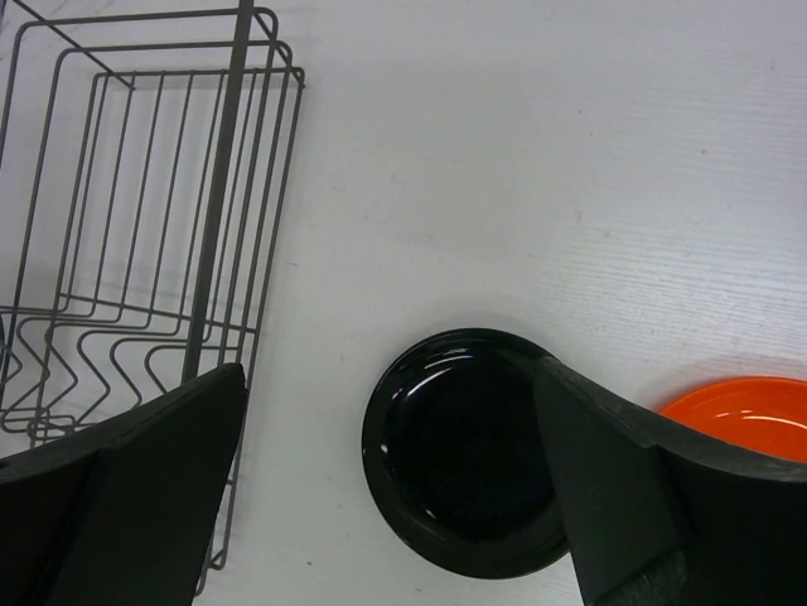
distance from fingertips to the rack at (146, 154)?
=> 37.8 centimetres.
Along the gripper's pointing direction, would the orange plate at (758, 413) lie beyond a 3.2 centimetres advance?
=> Yes.
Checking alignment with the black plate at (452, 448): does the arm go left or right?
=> Right.
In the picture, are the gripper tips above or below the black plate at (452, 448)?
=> Above.
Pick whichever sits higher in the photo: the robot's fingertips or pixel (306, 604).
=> The robot's fingertips.
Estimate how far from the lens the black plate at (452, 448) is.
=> 31.5 centimetres.
